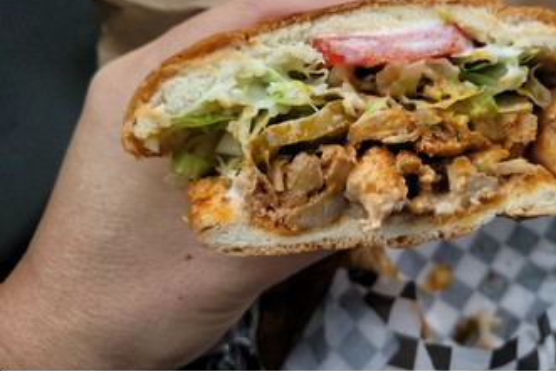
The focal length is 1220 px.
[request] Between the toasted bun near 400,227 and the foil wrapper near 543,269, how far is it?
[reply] 11.1 cm
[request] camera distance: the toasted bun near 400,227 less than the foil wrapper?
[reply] yes
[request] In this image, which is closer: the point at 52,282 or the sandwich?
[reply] the sandwich
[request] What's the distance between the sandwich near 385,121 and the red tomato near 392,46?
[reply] 1.9 cm
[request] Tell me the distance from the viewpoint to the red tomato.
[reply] 30.3 cm
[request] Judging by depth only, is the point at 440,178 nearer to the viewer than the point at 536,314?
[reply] yes
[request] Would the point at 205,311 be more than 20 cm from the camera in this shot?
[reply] yes
